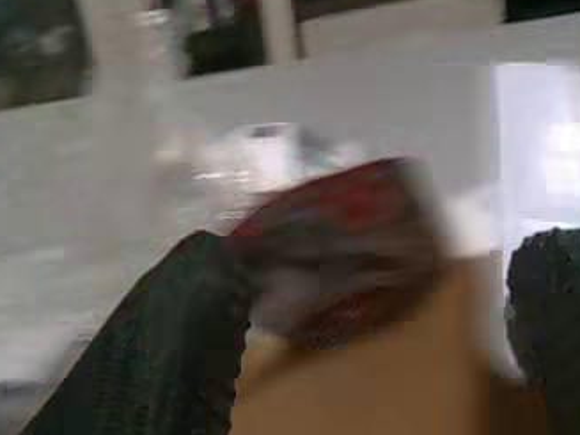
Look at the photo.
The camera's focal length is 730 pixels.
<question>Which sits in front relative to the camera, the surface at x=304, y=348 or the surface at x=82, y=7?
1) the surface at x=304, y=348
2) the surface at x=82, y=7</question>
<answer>1</answer>
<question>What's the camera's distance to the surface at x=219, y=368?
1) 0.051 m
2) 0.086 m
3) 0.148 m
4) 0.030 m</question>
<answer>2</answer>
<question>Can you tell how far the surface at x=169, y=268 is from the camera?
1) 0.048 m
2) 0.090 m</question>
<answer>2</answer>
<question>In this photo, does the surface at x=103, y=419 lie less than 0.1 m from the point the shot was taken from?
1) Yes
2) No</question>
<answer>1</answer>
